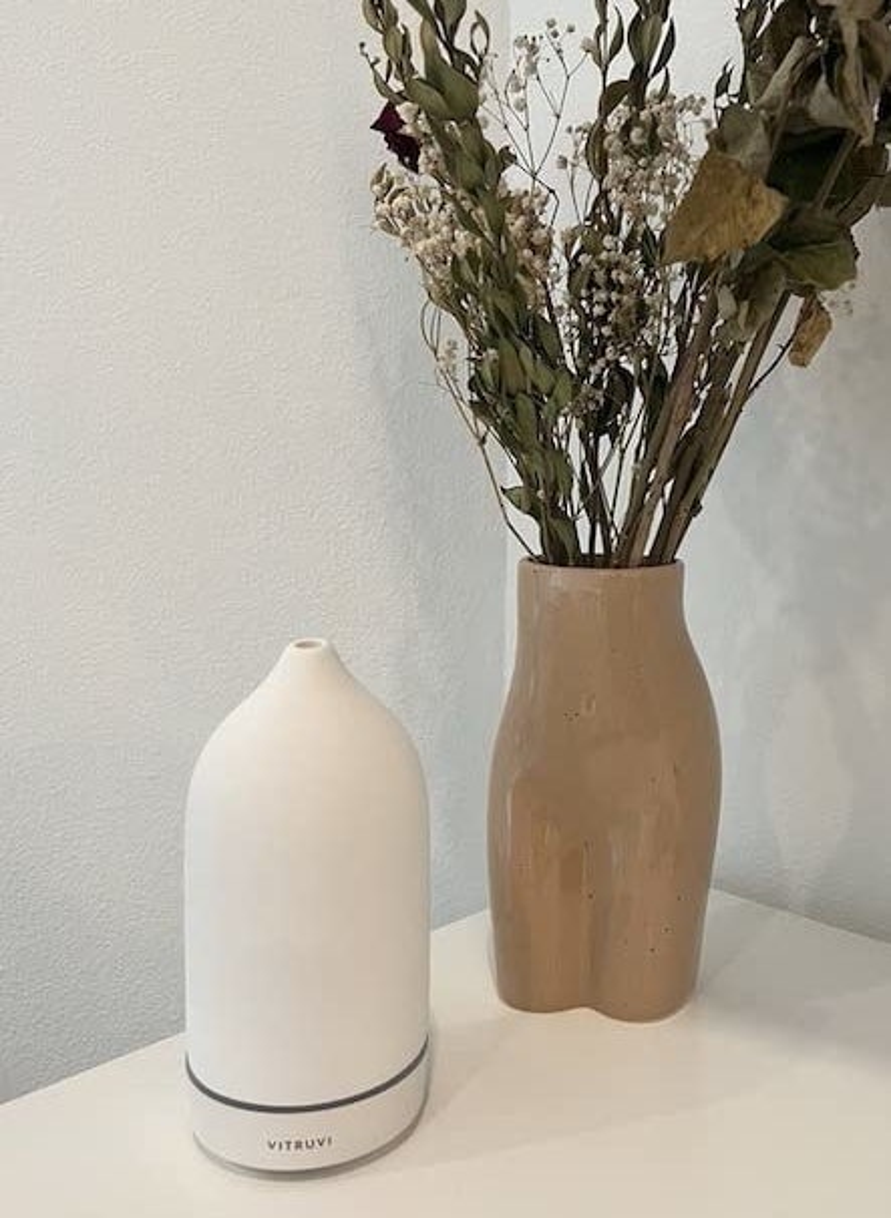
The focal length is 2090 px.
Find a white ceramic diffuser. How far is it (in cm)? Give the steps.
Location: (306, 925)
Edge pixels: (302, 1170), (310, 640)
Size in the image = √((310 - 302)² + (1170 - 640)²) = 530 px
Real size ≈ 19.3 cm
Depth = focal length · real size / size in the image = 2090 · 19.3 / 530 = 76.1 cm
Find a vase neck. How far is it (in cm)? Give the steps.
Location: (598, 603)
Edge pixels: (519, 607), (682, 599)
Size in the image = √((682 - 519)² + (607 - 599)²) = 163 px
Real size ≈ 6.7 cm
Depth = focal length · real size / size in the image = 2090 · 6.7 / 163 = 85.9 cm
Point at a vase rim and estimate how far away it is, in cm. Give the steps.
Location: (604, 571)
Edge pixels: (519, 569), (682, 571)
Size in the image = √((682 - 519)² + (571 - 569)²) = 163 px
Real size ≈ 6.8 cm
Depth = focal length · real size / size in the image = 2090 · 6.8 / 163 = 87.2 cm
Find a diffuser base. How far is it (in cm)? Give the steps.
Location: (308, 1126)
Edge pixels: (196, 1138), (419, 1112)
Size in the image = √((419 - 196)² + (1138 - 1112)²) = 225 px
Real size ≈ 8.2 cm
Depth = focal length · real size / size in the image = 2090 · 8.2 / 225 = 76.2 cm
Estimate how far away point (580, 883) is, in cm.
88.7
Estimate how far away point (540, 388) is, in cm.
83.5
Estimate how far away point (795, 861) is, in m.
1.039
